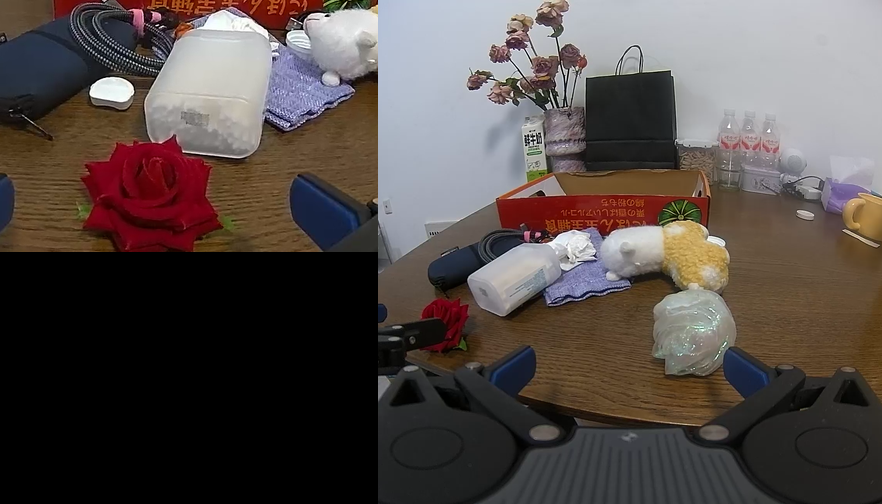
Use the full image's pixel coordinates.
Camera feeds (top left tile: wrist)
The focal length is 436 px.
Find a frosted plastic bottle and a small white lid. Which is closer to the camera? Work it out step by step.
Frosted plastic bottle: pixel (209, 94), depth: about 22.4 cm
Small white lid: pixel (112, 94), depth: about 28.1 cm
Comparison: 22.4 < 28.1
Closer to the camera: frosted plastic bottle
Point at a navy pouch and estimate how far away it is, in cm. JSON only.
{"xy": [23, 70], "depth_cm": 26.7}
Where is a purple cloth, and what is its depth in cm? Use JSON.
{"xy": [302, 88], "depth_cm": 30.3}
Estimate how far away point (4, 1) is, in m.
0.462
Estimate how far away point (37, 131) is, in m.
0.256
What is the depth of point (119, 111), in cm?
28.1
